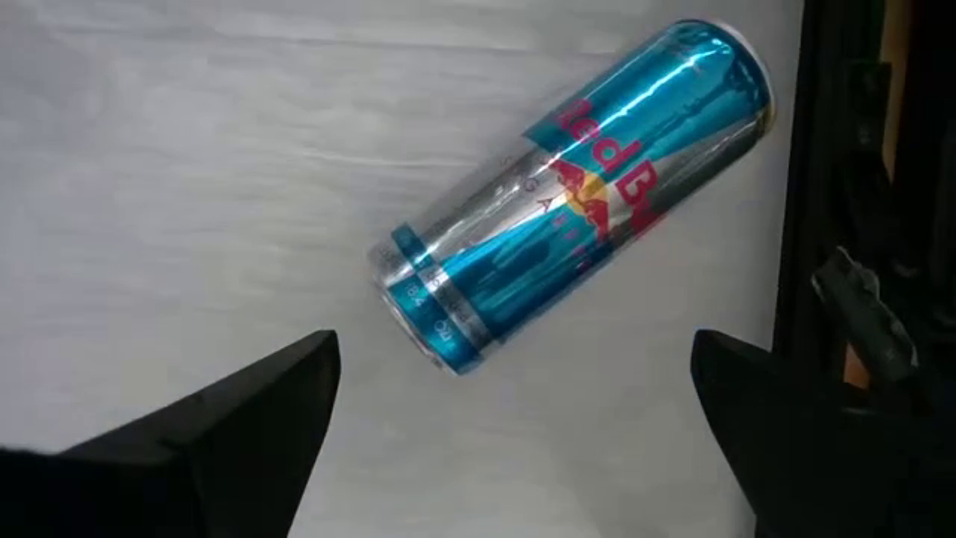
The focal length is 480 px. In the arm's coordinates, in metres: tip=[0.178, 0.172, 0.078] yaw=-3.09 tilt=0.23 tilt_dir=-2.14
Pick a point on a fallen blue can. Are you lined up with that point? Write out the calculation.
Fallen blue can: pixel (575, 186)
Going straight down, the gripper lands at: (496, 309)
Error right in the image: about 0.024 m
Error up in the image: about 0.037 m
Image right, in the arm's axes = (cos(yaw), sin(yaw)) = (cos(-3.09), sin(-3.09)) = (-0.999, -0.052)
Image up, in the arm's axes = (-sin(yaw), cos(yaw)) = (0.052, -0.999)
Move = error right * image right + error up * image up = 0.024 * (-0.999, -0.052) + 0.037 * (0.052, -0.999) = (-0.022, -0.038) m
Target = tip + move = (0.178, 0.172) + (-0.022, -0.038) = (0.156, 0.134) m
Length of the move = sqrt((-0.022)^2 + (-0.038)^2) = 0.044 m
Lined up (within 0.02 m)? 0.044 >= 0.02, so no
